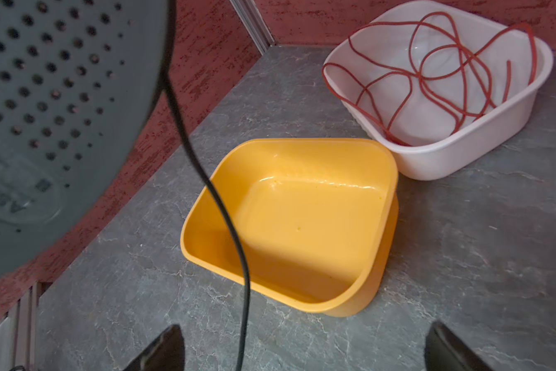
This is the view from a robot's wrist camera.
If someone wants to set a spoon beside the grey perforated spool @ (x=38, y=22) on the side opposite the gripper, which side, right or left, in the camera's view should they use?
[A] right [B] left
[B] left
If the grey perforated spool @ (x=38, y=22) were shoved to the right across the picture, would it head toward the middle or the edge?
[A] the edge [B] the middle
[B] the middle
